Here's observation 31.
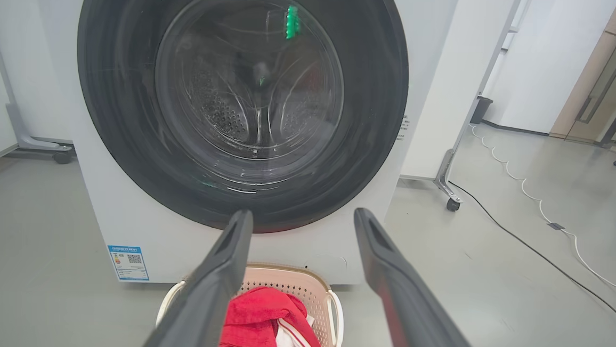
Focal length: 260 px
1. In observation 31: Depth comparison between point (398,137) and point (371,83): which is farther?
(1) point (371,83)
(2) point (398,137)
(2)
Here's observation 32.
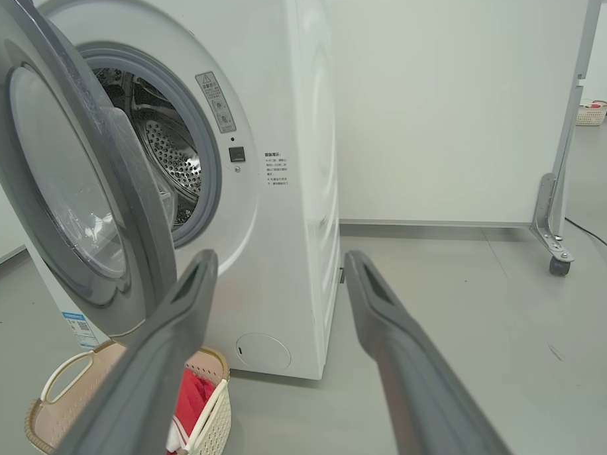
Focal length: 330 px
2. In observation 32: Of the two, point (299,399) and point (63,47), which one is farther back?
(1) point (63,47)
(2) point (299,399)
(2)
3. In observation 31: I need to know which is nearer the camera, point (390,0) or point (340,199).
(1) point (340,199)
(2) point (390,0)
(2)
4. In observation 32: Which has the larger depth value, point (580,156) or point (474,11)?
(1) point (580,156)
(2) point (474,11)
(1)
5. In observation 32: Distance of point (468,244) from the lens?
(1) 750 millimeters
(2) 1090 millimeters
(2)
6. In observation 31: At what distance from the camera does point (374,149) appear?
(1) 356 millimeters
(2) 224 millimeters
(1)
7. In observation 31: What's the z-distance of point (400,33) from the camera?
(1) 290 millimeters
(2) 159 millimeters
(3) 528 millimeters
(1)
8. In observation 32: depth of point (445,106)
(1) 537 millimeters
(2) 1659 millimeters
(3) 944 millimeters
(3)
